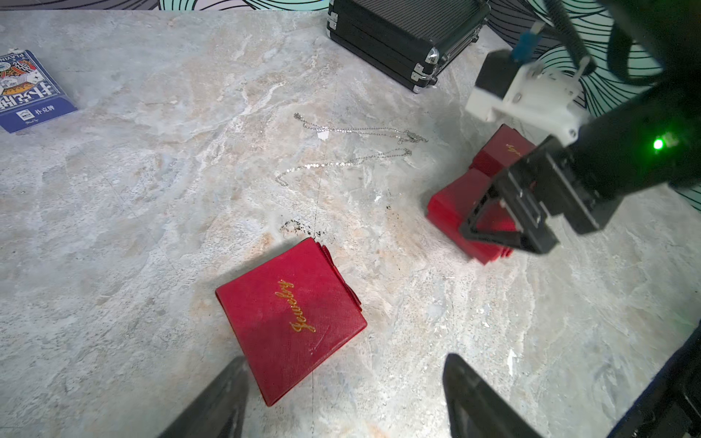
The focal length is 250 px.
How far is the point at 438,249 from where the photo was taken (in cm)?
27.9

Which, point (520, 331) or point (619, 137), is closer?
point (619, 137)

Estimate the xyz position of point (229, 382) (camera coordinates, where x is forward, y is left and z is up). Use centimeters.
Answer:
(7.7, 3.7, -4.7)

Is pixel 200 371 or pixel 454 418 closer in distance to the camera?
pixel 454 418

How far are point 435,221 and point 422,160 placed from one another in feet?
0.322

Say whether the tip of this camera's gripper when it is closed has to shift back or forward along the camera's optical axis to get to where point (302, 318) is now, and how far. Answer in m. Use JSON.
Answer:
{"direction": "forward", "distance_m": 0.090}

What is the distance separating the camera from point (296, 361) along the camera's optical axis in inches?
6.76

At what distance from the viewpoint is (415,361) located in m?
0.219

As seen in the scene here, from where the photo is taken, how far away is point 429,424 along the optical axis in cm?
20.0

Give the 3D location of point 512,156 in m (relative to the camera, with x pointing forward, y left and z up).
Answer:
(0.323, -0.219, 0.082)

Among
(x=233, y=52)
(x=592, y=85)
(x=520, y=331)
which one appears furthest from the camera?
(x=592, y=85)

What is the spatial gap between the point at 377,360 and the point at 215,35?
48.9 cm

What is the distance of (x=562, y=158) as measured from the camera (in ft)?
0.621

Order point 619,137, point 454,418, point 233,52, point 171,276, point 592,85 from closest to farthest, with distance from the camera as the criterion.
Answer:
point 454,418
point 619,137
point 171,276
point 233,52
point 592,85

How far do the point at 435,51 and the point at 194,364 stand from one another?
45.9cm

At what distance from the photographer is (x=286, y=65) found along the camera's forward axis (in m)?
0.387

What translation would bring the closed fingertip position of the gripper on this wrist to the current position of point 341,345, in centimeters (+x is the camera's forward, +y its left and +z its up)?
(8.8, 0.3, -3.4)

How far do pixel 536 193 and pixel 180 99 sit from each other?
1.314 feet

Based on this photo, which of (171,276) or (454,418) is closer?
(454,418)

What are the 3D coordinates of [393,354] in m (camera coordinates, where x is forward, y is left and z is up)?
(0.218, -0.042, -0.109)

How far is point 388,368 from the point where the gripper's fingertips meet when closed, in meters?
0.140

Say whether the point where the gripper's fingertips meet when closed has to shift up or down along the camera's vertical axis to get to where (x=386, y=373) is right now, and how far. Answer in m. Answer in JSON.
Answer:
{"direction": "down", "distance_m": 0.070}

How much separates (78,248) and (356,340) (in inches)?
9.91

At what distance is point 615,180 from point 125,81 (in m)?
0.507

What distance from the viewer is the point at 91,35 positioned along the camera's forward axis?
337mm

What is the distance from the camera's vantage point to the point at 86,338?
18.4 cm

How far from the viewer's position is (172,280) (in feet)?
0.698
